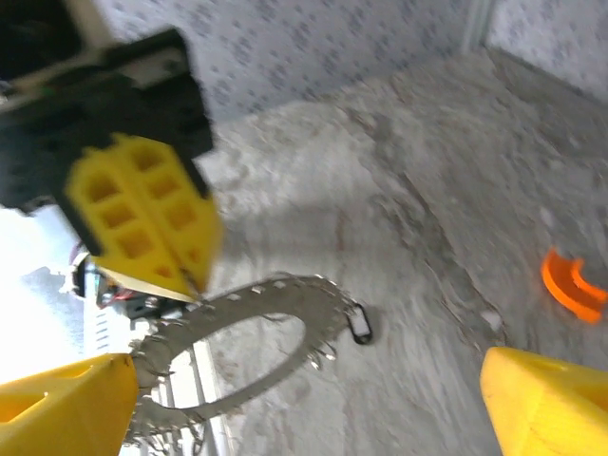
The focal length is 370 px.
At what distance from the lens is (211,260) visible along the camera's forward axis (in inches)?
5.67

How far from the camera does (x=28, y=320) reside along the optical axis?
0.45 m

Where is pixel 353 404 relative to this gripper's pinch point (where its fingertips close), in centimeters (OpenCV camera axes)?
(4.5, 13.1, 25.7)

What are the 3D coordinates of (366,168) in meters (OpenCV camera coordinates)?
(0.093, -0.092, 0.570)

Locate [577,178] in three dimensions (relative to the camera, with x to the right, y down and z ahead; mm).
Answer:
(381, -70, 514)

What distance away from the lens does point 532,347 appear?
0.37 meters

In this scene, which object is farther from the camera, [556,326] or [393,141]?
[393,141]

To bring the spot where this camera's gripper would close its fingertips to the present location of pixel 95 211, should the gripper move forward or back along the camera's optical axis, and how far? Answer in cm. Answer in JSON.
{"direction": "forward", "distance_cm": 3.8}

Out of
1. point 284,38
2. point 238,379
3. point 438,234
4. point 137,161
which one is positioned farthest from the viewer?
point 284,38

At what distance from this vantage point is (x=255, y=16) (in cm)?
64.1

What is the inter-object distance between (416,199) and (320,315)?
0.36 metres

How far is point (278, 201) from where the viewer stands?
1.774 ft

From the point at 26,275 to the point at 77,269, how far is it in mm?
71

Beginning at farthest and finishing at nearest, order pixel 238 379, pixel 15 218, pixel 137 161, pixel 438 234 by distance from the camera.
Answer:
pixel 15 218 > pixel 438 234 > pixel 238 379 > pixel 137 161

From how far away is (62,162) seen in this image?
133 mm

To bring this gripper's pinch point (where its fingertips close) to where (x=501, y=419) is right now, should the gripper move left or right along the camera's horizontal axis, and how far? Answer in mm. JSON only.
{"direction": "right", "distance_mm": 45}

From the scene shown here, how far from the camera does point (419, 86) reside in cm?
71.2

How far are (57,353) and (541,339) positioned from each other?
52.2cm

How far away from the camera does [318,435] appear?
1.100ft

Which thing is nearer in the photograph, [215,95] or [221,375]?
[221,375]

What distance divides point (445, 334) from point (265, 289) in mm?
288

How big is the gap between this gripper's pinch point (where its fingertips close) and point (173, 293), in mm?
69

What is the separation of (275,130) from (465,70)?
15.94 inches

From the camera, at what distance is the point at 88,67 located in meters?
0.15

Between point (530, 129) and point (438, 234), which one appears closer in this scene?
point (438, 234)

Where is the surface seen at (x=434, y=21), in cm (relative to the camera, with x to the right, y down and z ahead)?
(27.5, -44.0, 78.2)

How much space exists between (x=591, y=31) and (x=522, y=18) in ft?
0.48
